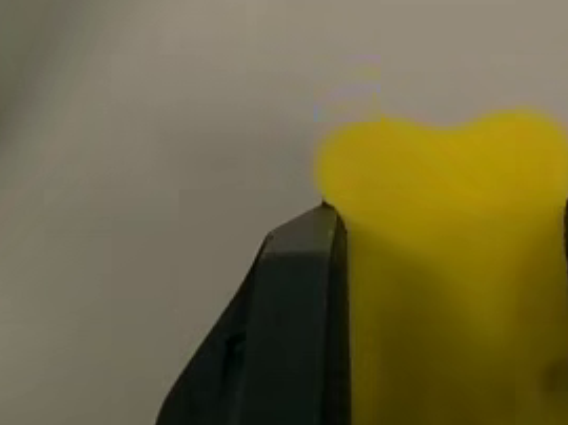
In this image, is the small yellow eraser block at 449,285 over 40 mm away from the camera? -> yes
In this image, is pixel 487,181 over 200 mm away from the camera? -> no
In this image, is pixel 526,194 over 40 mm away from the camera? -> yes
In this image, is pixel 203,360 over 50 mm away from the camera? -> yes
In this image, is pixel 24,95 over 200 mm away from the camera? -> no
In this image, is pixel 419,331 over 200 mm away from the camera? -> no
